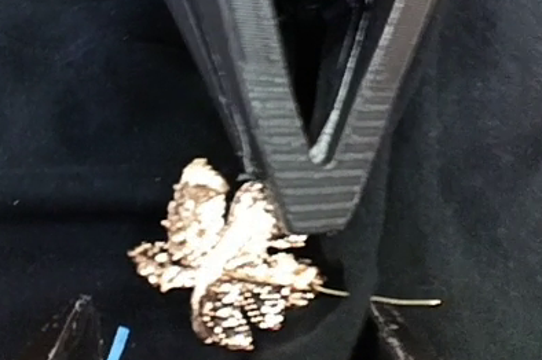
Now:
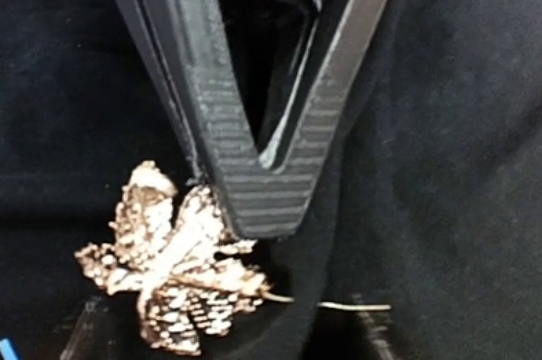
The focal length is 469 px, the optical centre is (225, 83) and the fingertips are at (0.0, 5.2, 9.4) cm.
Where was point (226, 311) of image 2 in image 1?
[278, 305]
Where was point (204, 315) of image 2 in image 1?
[257, 309]
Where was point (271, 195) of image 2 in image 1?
[322, 191]
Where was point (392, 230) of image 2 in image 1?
[438, 224]
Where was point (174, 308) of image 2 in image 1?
[227, 303]
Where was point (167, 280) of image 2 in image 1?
[220, 276]
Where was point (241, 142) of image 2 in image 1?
[292, 138]
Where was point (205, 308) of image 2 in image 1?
[258, 302]
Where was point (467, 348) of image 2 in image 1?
[508, 343]
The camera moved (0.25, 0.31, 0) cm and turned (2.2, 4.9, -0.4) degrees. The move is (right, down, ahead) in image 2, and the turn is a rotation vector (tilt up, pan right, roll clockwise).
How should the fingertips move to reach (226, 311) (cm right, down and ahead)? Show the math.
In image 1: (278, 305)
Lens distortion: large, but it has little effect on this depth
Without the rotation = (278, 305) rotated by (-2.2, -4.9, 0.4) degrees = (237, 326)
Shift in y = 326 - 311 = 15 px
Pixels from centre = 326 - 83 = 243 px
Depth = (focal length * move down - pixels from centre * move ahead) / shift = (469 * 0.31 - 243 * 0) / 15 = (145.39 - 0) / 15 = 145.39 / 15 = 9.7 cm
Right of the camera: about 0.0 cm
Down from the camera: about 5.1 cm
Offset = (right, down, depth) - fingertips = (0.0, 5.1, 9.7) - (0.0, 5.2, 9.4) = (0.0, -0.1, 0.3) cm
If I closed now, would that point be between the fingertips? yes
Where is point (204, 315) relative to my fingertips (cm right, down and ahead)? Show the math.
In image 1: (257, 309)
Lens distortion: large, but it has little effect on this depth
Without the rotation = (257, 309) rotated by (-2.2, -4.9, 0.4) degrees = (215, 331)
Shift in y = 331 - 315 = 16 px
Pixels from centre = 331 - 83 = 248 px
Depth = (focal length * move down - pixels from centre * move ahead) / shift = (469 * 0.31 - 248 * 0) / 16 = (145.39 - 0) / 16 = 145.39 / 16 = 9.1 cm
Right of the camera: about -0.5 cm
Down from the camera: about 4.9 cm
Offset = (right, down, depth) - fingertips = (-0.5, 4.9, 9.1) - (0.0, 5.2, 9.4) = (-0.5, -0.3, -0.3) cm
If I closed now, would that point be between the fingertips? yes
